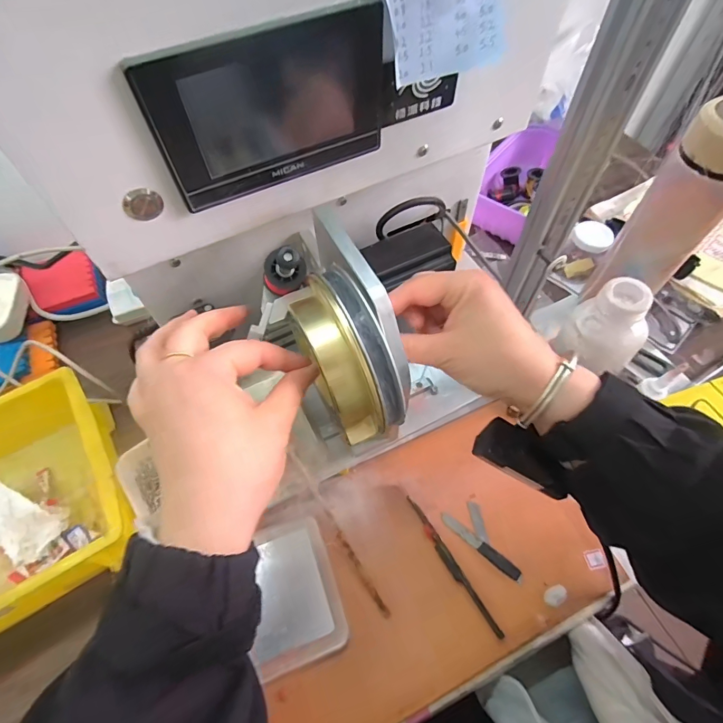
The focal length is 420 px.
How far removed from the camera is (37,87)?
191 millimetres

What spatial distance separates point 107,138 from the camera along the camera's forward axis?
218mm

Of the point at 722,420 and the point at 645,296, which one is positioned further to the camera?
the point at 722,420

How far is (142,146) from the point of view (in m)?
0.228

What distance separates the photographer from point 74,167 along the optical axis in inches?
8.72

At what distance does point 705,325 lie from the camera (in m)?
0.481

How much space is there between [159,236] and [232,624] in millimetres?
227

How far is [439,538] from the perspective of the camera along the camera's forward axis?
0.367 meters

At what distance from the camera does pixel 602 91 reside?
0.245 metres

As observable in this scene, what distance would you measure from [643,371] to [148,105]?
493 mm

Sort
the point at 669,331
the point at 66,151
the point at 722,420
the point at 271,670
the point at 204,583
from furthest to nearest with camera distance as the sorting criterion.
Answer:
the point at 669,331, the point at 722,420, the point at 271,670, the point at 66,151, the point at 204,583

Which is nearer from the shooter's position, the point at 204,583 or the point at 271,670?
the point at 204,583

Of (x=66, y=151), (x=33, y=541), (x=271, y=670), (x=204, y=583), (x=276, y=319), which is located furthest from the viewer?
(x=33, y=541)

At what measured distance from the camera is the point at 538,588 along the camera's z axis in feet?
1.159

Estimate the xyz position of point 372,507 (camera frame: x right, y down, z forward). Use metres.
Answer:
(0.011, 0.136, 0.392)

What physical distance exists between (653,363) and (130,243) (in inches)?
19.86

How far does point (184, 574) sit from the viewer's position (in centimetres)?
18.6

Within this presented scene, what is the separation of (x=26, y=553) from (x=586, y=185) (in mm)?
541

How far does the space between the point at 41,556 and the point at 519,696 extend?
0.407 meters

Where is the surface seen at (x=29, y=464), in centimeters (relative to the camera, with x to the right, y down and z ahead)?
(-33.4, 10.4, 42.2)

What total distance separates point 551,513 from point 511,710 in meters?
0.154

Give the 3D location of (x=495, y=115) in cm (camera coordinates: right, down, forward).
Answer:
(10.5, -19.3, 33.1)

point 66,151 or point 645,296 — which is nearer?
point 66,151
